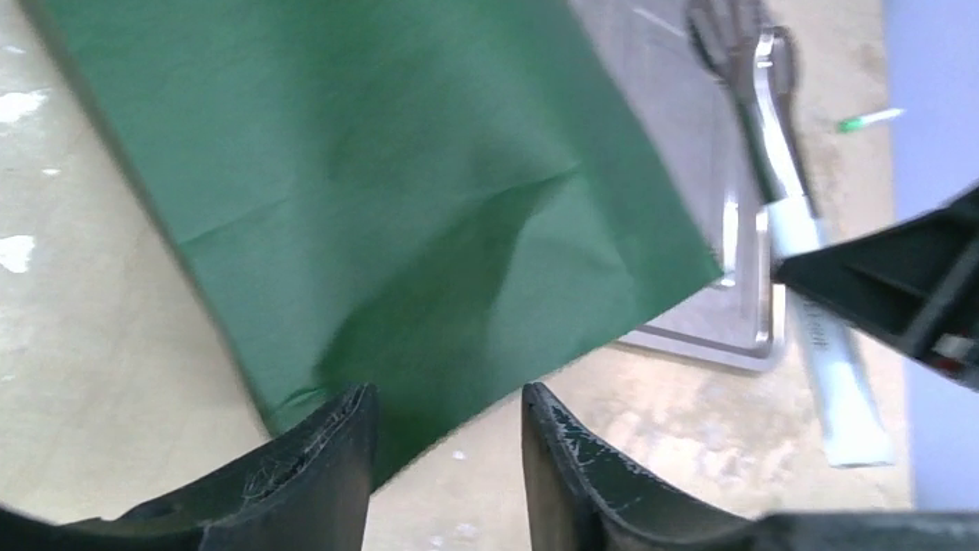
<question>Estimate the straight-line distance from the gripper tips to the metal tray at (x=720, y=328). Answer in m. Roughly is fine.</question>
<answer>approx 0.40 m</answer>
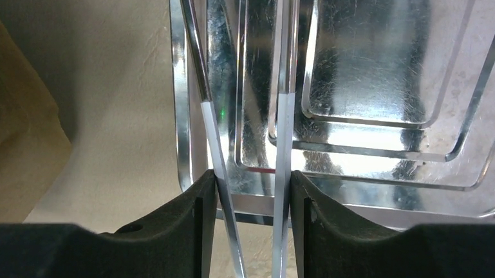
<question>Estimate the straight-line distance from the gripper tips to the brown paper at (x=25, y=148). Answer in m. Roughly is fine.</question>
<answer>approx 0.18 m</answer>
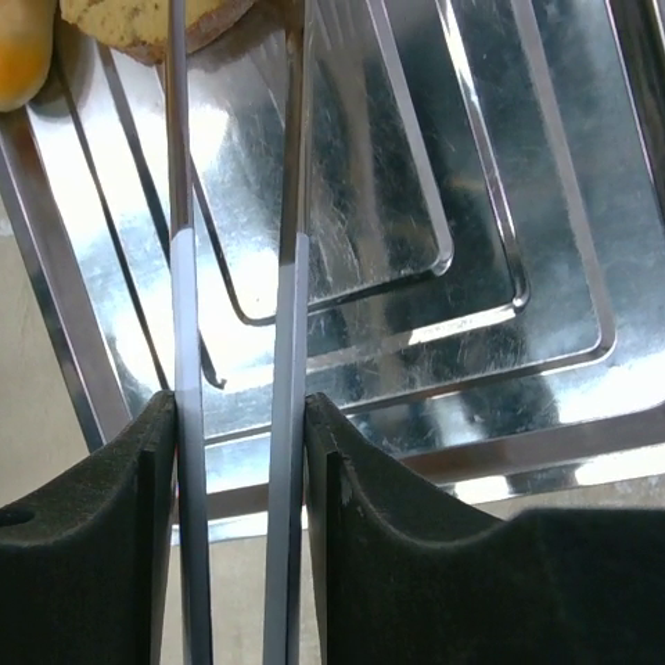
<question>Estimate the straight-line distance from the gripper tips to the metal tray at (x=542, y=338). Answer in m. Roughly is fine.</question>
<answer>approx 0.12 m</answer>
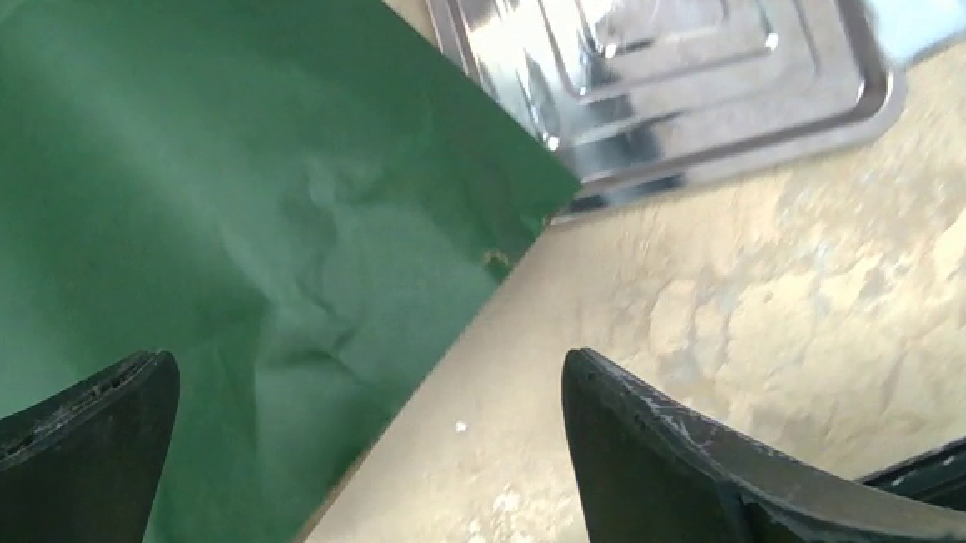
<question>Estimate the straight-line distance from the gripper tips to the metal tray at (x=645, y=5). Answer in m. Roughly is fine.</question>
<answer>approx 0.34 m</answer>
